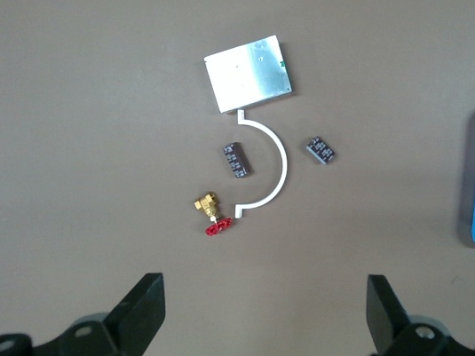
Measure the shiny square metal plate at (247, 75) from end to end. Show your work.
Actual span ≈ 13.1 cm
Edges: (212, 86), (284, 63)
Apparent span = sqrt((284 - 212)^2 + (86 - 63)^2) = 76 px
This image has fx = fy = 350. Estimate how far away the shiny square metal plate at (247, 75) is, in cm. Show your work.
Distance from the camera = focal length * actual span / apparent span = 350 * 13.1 / 76 = 60.3 cm
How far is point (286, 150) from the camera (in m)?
0.640
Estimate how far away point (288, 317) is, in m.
0.675
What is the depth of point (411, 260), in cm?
65.5
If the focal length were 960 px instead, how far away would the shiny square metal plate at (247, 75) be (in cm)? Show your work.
Distance from the camera = focal length * actual span / apparent span = 960 * 13.1 / 76 = 165.5 cm
